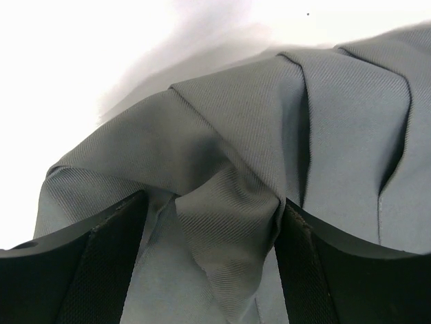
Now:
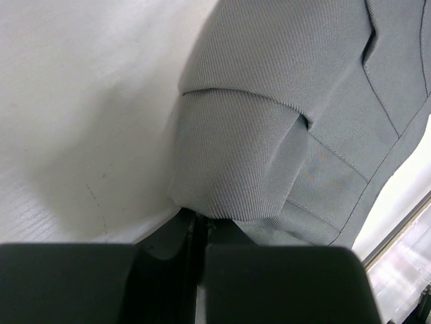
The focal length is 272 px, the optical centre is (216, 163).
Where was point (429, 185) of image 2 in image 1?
out of view
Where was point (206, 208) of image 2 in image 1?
on the gripper
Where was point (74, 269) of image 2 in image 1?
on the gripper
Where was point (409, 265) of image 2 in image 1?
out of view
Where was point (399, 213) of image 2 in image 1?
out of view
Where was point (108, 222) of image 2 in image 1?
out of view
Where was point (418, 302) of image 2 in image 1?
out of view
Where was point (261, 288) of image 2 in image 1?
on the gripper
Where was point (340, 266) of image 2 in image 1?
on the gripper
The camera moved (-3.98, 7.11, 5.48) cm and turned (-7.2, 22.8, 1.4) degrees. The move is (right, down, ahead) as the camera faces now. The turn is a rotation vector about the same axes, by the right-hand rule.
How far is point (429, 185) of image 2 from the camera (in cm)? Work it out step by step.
Match in image 1: out of view, so can't triangulate
Depth by eye ≈ 38.5 cm
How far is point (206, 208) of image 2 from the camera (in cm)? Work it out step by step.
Match in image 1: it moves with the camera, so can't triangulate
Depth by eye ≈ 11.1 cm
